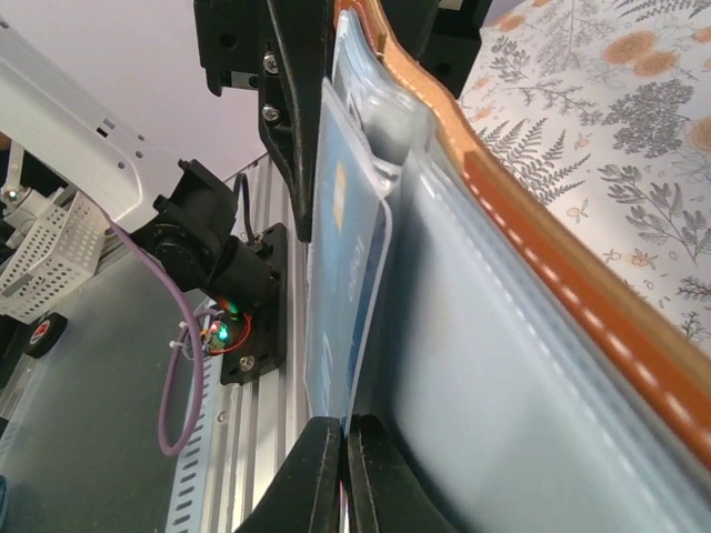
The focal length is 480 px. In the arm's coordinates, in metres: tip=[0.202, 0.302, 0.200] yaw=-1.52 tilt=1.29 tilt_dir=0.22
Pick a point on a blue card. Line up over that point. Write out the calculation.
Blue card: pixel (348, 255)
Where the gripper would land: below the image
Gap right in the image ≈ 0.015 m
Gap up in the image ≈ 0.023 m
Image right, in the arm's axes = (cos(yaw), sin(yaw)) = (cos(-1.52), sin(-1.52)) = (0.051, -0.999)
Image up, in the arm's axes = (-sin(yaw), cos(yaw)) = (0.999, 0.051)
Move = gap right · image right + gap up · image up = 0.015 · (0.051, -0.999) + 0.023 · (0.999, 0.051) = (0.024, -0.014) m
Target = tip + move = (0.202, 0.302) + (0.024, -0.014) = (0.226, 0.288) m
Length of the move = √(0.024² + (-0.014)²) = 0.028 m
Already lined up (within 0.02 m)? 0.028 ≥ 0.02, so no
